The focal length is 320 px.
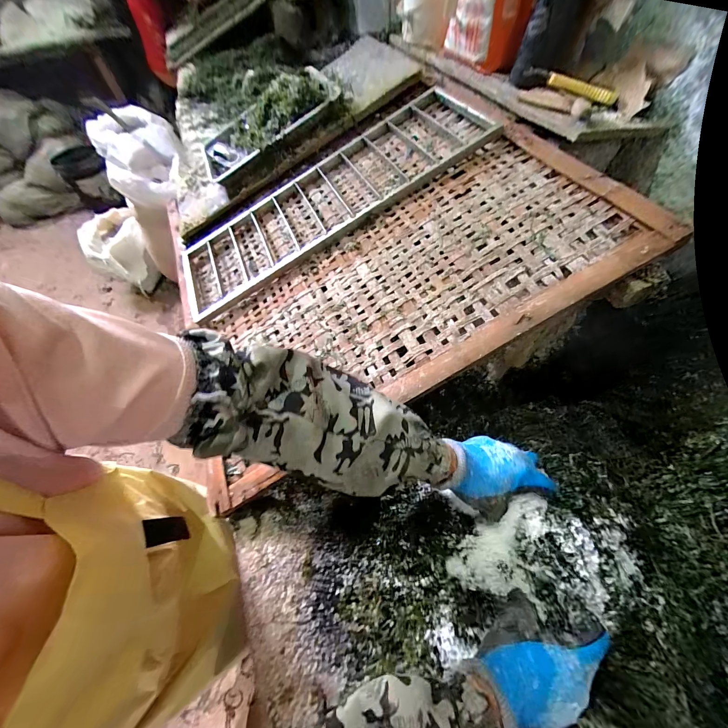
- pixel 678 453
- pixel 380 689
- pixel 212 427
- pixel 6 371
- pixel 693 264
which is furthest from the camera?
pixel 693 264

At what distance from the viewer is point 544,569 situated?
360mm

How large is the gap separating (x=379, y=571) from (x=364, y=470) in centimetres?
20.8

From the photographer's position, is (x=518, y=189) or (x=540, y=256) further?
(x=518, y=189)

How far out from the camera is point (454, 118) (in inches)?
26.83

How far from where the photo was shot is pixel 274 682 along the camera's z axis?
0.395 m

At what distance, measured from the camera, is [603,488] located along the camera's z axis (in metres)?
0.423

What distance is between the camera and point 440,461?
14.14 inches

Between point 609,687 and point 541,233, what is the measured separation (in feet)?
1.866

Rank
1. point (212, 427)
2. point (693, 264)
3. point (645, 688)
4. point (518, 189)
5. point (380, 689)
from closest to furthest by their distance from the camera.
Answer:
point (212, 427)
point (380, 689)
point (645, 688)
point (518, 189)
point (693, 264)

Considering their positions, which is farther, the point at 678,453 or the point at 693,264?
the point at 693,264

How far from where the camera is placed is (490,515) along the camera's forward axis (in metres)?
0.389

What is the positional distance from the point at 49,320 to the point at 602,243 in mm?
625

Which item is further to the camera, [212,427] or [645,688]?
[645,688]

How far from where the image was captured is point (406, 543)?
436 mm

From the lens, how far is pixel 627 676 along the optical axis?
331 mm

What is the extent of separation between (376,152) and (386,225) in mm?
232

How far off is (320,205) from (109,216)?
1677 millimetres

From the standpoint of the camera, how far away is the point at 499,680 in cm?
28.9

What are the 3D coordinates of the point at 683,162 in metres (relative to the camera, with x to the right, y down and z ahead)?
(0.567, -0.358, 0.566)

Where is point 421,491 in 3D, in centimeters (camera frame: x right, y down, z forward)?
(8.1, 17.8, 44.6)

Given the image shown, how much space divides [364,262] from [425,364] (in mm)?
236

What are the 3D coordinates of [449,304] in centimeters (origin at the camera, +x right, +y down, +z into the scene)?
(13.6, -9.4, 50.4)
